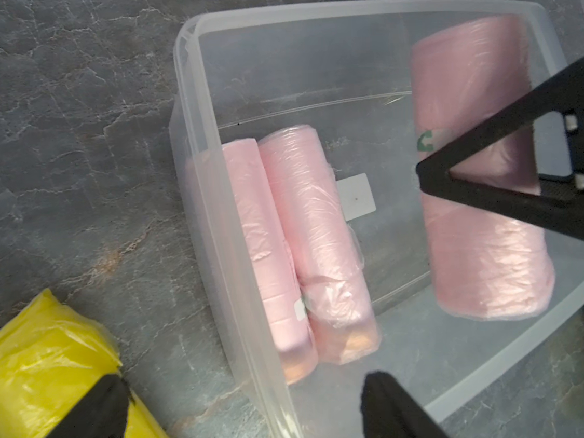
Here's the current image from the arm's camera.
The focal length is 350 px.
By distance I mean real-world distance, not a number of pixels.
The estimated distance from point (13, 86) to point (253, 157) is 142 millimeters.
Comparing point (12, 155) with point (215, 26), the object at greater depth is point (12, 155).
From point (437, 227) to point (16, 92) it is 238 millimeters.
